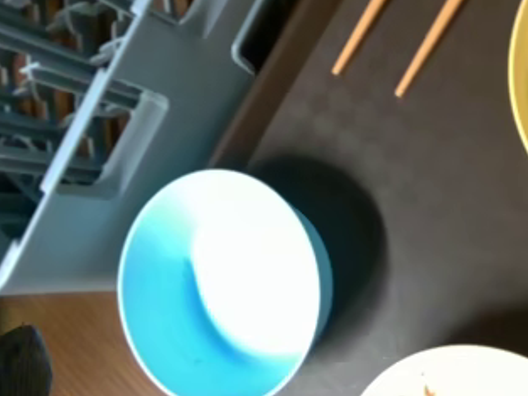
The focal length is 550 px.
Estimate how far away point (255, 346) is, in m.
0.306
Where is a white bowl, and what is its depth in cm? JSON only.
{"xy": [481, 373], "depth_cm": 23.8}
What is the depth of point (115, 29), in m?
0.349
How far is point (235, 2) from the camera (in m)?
0.283
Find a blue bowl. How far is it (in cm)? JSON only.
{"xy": [223, 288], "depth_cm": 32.2}
